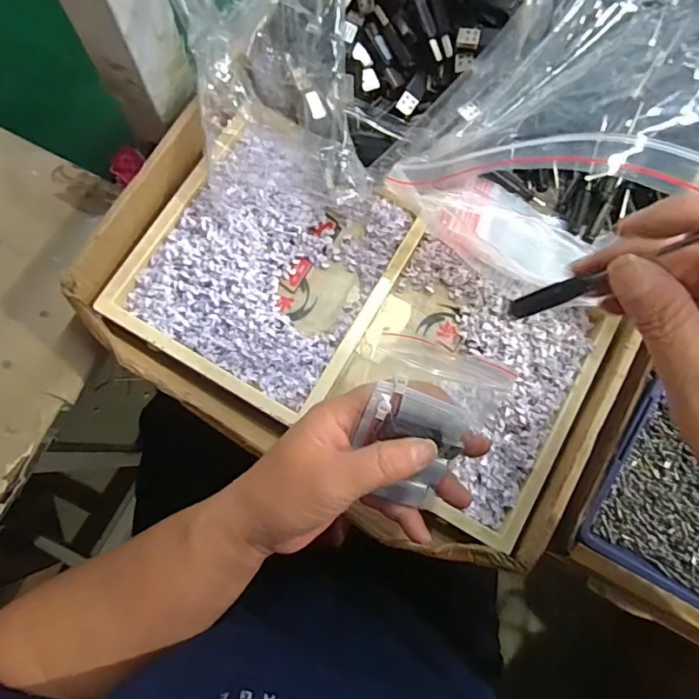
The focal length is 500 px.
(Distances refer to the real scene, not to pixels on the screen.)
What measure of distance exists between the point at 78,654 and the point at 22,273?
267 mm

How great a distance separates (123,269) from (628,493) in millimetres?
381

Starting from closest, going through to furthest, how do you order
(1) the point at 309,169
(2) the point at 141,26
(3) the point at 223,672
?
1. (3) the point at 223,672
2. (2) the point at 141,26
3. (1) the point at 309,169

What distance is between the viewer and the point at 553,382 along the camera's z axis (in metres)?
0.358

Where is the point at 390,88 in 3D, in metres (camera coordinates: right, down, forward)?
(0.030, -0.189, 0.360)

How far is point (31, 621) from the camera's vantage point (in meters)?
0.266

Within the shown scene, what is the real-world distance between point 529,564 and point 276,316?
9.13 inches

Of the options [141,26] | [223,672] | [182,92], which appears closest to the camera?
[223,672]

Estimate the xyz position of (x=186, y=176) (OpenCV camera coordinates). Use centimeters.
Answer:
(-11.9, -12.6, 36.3)

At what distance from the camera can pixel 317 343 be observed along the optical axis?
1.183ft

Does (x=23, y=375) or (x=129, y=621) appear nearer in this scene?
(x=129, y=621)

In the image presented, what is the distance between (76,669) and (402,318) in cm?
28.7

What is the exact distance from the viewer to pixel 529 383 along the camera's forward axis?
360mm

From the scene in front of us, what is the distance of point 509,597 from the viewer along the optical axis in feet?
3.513

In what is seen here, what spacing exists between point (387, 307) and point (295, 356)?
0.079 m

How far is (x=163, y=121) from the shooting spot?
1.116ft

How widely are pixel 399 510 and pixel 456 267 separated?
185 millimetres

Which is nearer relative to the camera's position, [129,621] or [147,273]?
[129,621]

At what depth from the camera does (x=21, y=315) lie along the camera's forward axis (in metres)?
0.367

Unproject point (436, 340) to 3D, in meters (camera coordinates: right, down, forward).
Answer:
(0.065, -0.007, 0.375)

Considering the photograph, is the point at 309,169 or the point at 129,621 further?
the point at 309,169

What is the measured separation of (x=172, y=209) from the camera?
357 mm

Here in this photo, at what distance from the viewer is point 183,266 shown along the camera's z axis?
0.351m
